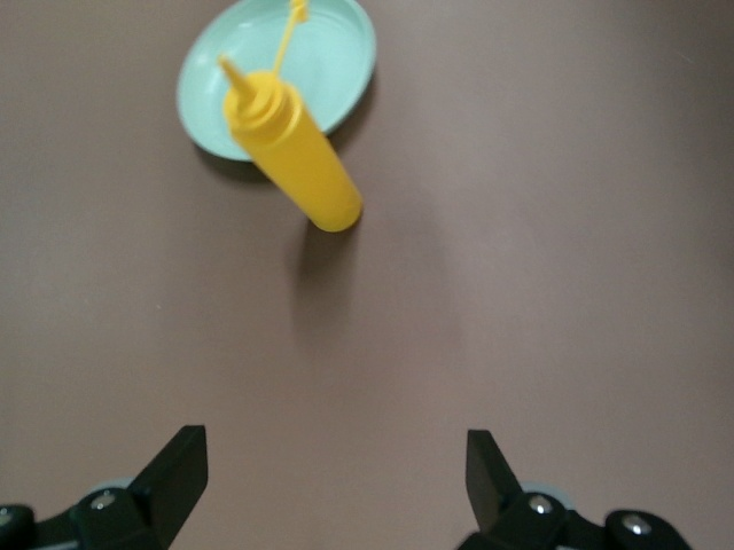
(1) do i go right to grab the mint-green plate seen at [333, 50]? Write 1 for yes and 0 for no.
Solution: 0
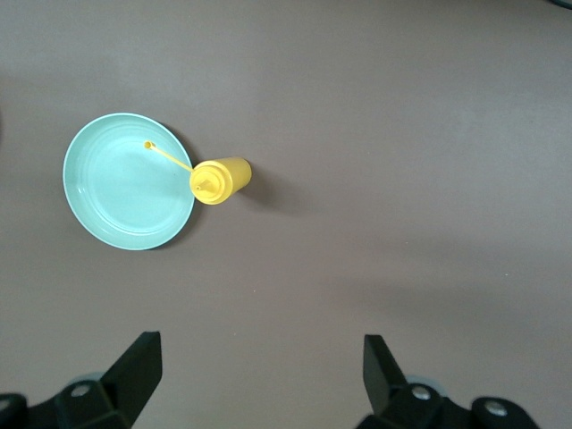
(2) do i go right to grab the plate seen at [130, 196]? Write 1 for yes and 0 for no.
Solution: 0
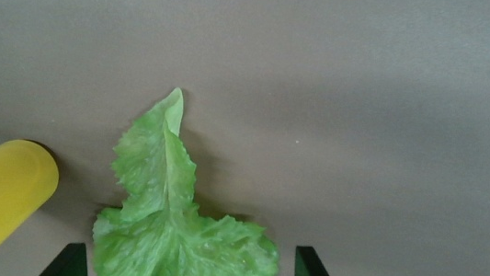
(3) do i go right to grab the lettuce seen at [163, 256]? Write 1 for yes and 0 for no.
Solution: 0
